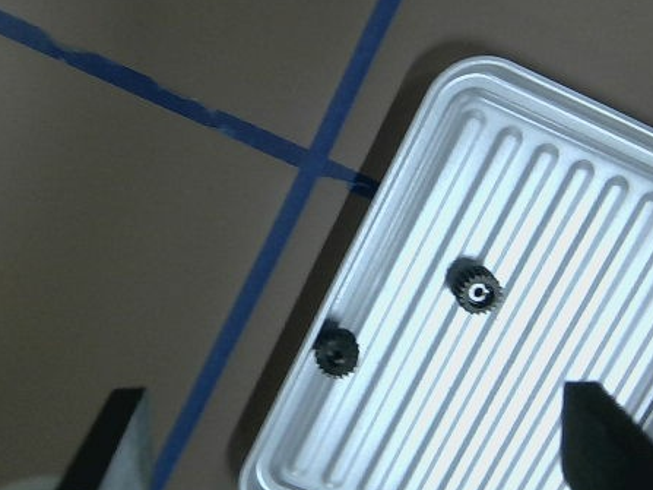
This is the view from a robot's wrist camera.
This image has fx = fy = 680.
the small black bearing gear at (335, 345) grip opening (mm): 23
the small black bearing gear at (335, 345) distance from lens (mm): 325
